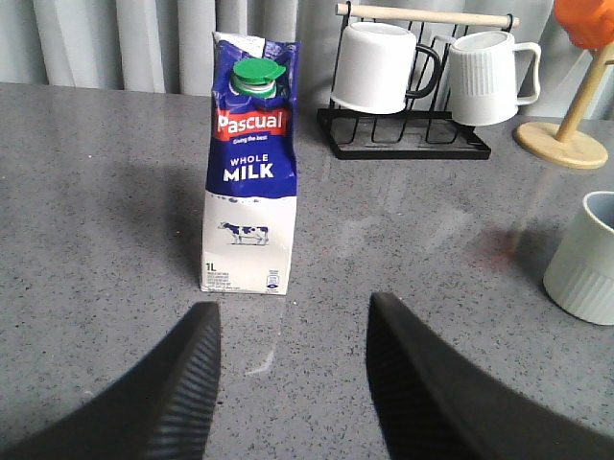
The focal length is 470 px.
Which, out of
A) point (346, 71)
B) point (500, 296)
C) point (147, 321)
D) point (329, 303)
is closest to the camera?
point (147, 321)

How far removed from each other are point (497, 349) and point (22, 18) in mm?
727

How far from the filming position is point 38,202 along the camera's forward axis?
18.66 inches

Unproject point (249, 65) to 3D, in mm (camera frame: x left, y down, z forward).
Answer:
(38, -96, 315)

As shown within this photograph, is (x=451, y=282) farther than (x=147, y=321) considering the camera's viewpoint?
Yes

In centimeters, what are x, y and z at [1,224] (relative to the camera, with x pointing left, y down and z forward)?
(28.5, 1.5, 44.2)

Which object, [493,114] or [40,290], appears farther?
[493,114]

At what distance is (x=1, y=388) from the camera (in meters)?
0.314

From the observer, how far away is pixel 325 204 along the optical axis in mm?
532

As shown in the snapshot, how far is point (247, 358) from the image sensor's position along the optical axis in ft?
1.164

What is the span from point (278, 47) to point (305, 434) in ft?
0.881

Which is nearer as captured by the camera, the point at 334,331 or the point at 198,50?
the point at 334,331

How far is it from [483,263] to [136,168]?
1.297ft

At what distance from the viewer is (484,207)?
1.866 feet

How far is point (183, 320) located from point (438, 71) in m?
0.539

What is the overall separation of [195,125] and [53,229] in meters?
0.257

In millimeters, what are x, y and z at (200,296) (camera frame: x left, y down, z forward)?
(90, 74, 399)

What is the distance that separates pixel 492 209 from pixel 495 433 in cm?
54.1

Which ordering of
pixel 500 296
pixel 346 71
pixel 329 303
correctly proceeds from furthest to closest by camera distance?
pixel 346 71 → pixel 500 296 → pixel 329 303

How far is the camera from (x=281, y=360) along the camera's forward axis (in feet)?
1.171

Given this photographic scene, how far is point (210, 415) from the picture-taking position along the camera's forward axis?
0.334ft

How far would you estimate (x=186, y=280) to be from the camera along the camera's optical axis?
1.351 feet

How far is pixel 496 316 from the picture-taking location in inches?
16.67
